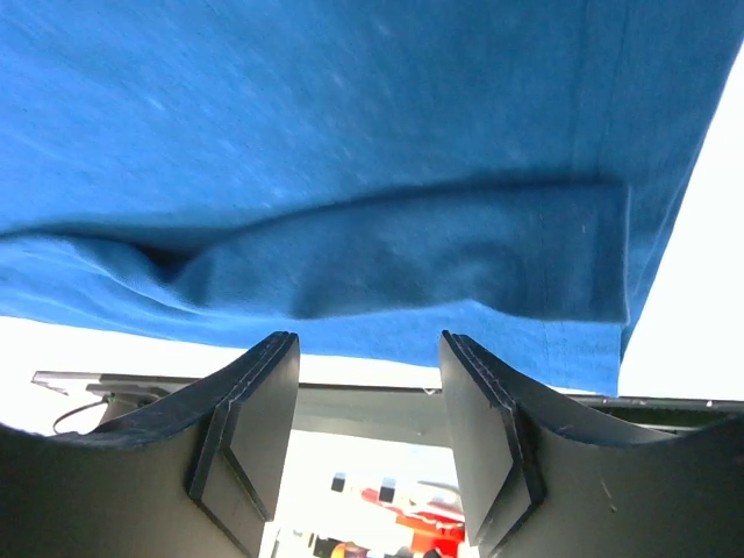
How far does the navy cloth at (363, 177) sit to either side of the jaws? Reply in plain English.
About 0.1 cm to the right, I think.
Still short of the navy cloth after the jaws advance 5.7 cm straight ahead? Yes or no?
No.
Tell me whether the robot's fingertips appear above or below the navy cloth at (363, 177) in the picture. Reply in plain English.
In the picture, the robot's fingertips are below the navy cloth at (363, 177).
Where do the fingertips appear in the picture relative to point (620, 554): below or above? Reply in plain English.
The fingertips appear above point (620, 554) in the picture.
